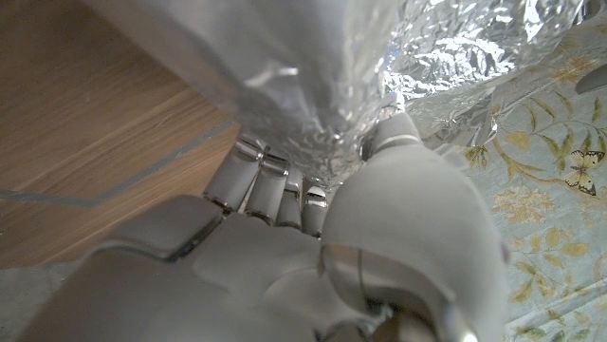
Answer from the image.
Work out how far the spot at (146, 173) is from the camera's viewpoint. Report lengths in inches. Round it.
14 in
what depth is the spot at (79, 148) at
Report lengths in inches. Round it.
10 in
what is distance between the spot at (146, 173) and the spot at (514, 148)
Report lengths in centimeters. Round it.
71 cm
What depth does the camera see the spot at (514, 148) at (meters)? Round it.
0.45 m
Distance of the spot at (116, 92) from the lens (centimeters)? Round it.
22 cm
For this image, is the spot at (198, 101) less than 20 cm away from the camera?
no
